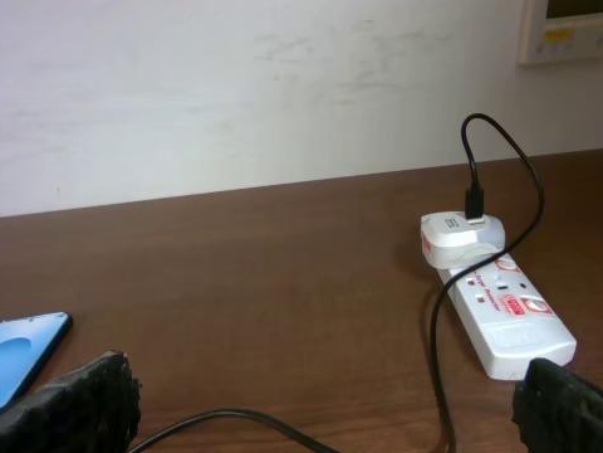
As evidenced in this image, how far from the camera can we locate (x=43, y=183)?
0.625 m

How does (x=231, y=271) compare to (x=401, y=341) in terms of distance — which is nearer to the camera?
(x=401, y=341)

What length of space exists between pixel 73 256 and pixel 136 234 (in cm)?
7.4

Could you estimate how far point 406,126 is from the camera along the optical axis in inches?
22.95

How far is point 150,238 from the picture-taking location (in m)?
0.530

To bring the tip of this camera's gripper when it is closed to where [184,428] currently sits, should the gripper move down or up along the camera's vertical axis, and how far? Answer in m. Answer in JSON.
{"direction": "down", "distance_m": 0.102}

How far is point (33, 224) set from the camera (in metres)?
0.609

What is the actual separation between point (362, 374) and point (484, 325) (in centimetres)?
9.7

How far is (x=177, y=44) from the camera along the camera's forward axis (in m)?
0.531

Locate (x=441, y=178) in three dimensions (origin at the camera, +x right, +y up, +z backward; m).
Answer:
(0.203, 0.070, -0.576)

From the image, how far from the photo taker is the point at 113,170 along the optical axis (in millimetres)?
617

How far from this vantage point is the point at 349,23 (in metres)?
0.517

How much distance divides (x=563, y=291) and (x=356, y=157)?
0.342m

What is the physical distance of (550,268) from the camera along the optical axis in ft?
1.229

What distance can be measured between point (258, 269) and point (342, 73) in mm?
293

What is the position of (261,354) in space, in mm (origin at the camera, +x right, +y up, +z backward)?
(-31, -102, -330)

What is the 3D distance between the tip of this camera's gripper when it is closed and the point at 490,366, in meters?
0.228

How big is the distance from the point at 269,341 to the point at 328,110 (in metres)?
0.353

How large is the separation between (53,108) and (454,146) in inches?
22.29

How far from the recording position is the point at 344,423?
0.878ft

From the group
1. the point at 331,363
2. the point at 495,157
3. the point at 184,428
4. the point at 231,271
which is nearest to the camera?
the point at 184,428

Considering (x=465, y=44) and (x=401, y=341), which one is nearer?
(x=401, y=341)

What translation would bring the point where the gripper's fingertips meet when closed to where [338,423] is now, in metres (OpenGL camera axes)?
(0.018, -0.096, -0.174)

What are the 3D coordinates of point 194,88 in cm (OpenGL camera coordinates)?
(-14.3, 18.5, -55.9)

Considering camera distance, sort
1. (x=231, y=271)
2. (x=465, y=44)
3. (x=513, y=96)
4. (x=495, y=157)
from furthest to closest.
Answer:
(x=495, y=157) → (x=513, y=96) → (x=465, y=44) → (x=231, y=271)

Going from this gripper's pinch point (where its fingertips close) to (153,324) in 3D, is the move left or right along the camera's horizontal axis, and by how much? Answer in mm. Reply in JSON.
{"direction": "left", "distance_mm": 140}

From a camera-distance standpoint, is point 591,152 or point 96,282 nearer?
point 96,282
